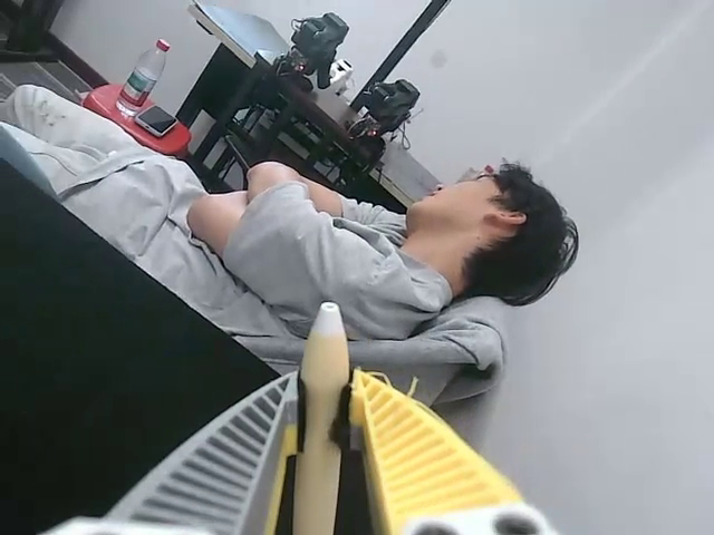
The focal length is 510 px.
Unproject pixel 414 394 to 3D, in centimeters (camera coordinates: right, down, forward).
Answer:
(8.1, 15.4, 59.7)

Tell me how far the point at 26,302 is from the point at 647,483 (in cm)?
100.7

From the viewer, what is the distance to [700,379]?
0.960 metres

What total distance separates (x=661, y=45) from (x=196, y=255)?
157.9 centimetres

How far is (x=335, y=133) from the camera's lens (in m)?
1.090

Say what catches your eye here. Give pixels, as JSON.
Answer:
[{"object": "pen", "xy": [320, 414]}]

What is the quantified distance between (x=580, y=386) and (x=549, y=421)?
0.111 m

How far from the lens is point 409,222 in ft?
2.474

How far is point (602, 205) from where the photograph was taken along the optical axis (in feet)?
5.199

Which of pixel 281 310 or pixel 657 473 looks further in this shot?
pixel 657 473

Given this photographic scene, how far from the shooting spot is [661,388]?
39.89 inches

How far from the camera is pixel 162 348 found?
1.499 ft

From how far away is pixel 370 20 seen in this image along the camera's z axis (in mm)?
1718

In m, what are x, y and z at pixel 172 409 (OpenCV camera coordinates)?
(-0.143, 0.121, 0.420)

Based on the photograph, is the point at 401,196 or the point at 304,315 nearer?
the point at 304,315

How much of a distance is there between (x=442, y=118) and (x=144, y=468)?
1634mm

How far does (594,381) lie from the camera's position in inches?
45.83

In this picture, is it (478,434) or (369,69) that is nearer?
(478,434)
